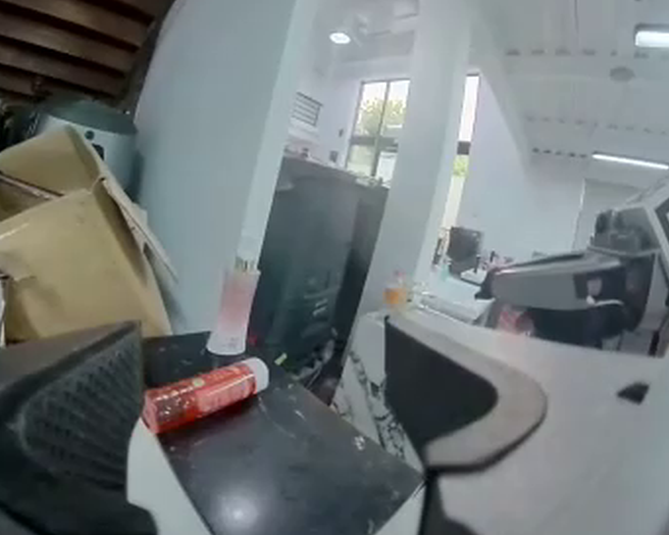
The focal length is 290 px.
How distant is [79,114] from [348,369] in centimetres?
161.1

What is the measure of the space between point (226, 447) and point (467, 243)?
20.112 feet

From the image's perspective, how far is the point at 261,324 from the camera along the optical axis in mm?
1204

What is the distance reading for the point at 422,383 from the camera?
0.263ft

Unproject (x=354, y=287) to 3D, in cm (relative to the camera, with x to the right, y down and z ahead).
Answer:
(10.7, 10.8, 167.3)

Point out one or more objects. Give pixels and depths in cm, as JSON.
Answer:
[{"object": "red bottle", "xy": [205, 396], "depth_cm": 40.6}]

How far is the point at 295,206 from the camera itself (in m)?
1.120

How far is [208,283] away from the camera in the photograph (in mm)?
1003

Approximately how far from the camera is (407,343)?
88mm

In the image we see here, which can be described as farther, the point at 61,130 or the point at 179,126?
the point at 179,126

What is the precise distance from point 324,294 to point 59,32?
7.692ft

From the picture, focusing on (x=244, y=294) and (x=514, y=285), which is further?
(x=244, y=294)

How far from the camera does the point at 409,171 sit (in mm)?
1441

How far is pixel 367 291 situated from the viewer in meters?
1.629

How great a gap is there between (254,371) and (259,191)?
0.568 m

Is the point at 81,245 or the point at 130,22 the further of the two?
the point at 130,22

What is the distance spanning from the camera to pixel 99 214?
1.162ft

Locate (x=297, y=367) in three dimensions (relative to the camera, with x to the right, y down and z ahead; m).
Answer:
(-0.157, 0.459, 1.370)
